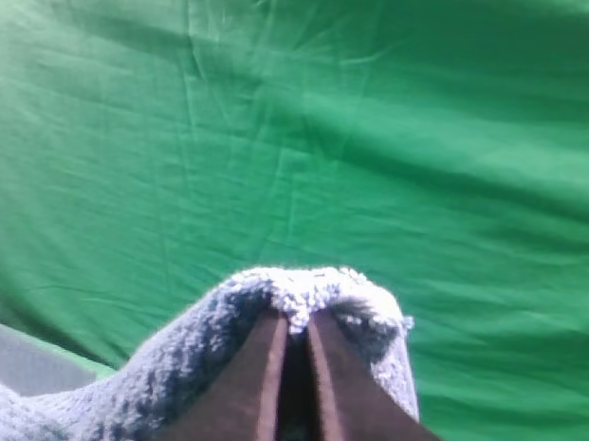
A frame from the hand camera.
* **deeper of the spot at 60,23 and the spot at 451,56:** the spot at 60,23
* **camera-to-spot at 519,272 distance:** 356 millimetres
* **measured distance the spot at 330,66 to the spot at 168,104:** 117 millimetres
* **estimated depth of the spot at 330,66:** 344 millimetres
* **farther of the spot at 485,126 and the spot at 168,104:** the spot at 168,104
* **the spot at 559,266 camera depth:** 346 millimetres
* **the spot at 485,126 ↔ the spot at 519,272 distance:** 94 millimetres
